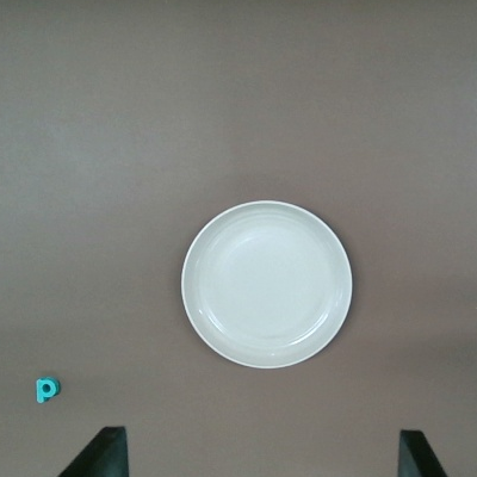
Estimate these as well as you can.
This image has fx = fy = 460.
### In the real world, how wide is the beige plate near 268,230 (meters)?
Roughly 0.198 m

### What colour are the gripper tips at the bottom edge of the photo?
The gripper tips are black.

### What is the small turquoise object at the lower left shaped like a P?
Letter

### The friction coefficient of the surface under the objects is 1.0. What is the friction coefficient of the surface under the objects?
The surface's friction coefficient is 1.0.

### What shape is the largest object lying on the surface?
Round

